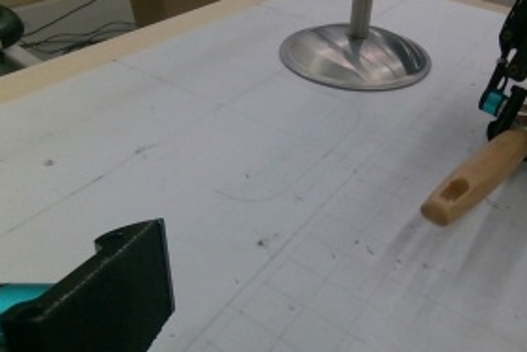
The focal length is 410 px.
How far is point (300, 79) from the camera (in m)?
0.359
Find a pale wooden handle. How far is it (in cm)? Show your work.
Location: (481, 172)
Endpoints: (465, 163), (492, 191)
Apparent size = sqrt((492 - 465)^2 + (191 - 163)^2) = 39 px
Real size: about 2.3 cm
Distance = focal length * real size / apparent size = 410 * 2.3 / 39 = 24.2 cm
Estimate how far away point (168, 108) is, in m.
0.310
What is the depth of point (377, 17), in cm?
48.5
